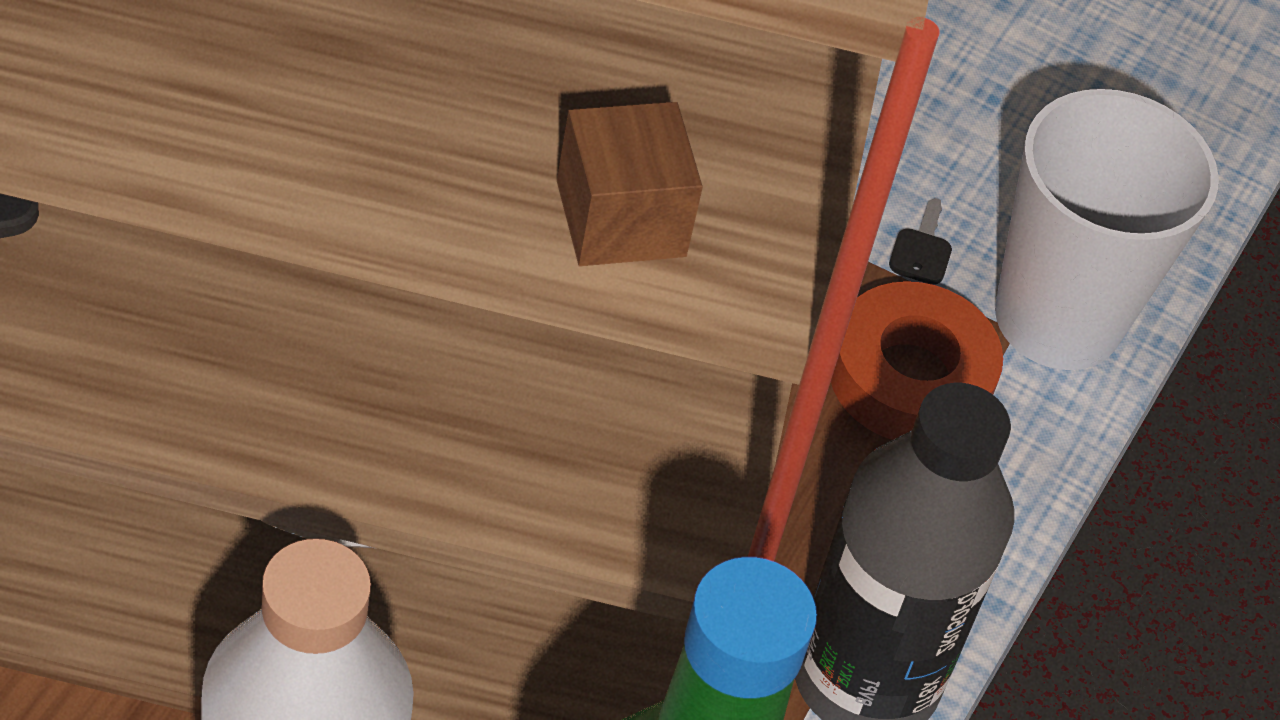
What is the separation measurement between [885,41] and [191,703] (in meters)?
0.43

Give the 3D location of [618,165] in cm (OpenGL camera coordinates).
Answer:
(-0.6, 5.2, -76.5)

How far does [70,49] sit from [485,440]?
18.8 centimetres

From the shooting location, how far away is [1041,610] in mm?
2104

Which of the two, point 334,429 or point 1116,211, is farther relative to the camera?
point 1116,211

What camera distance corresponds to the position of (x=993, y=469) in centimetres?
91.9

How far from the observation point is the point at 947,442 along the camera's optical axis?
907 millimetres

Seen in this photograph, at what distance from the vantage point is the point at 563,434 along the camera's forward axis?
909 mm

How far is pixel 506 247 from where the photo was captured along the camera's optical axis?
2.567ft

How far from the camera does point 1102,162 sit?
1.12 meters

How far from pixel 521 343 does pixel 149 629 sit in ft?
0.59

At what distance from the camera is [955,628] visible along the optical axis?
970mm

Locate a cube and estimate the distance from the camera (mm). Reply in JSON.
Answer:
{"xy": [628, 183], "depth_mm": 761}

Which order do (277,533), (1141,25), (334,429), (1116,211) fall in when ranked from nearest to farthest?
(334,429) < (277,533) < (1116,211) < (1141,25)

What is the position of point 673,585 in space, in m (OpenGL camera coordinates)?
(0.010, -0.070, -0.880)

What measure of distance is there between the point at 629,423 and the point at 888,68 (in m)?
0.36

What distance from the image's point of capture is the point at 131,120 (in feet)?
2.60

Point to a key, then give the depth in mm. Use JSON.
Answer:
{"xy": [922, 249], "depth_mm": 1161}

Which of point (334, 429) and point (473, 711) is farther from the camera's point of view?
point (473, 711)
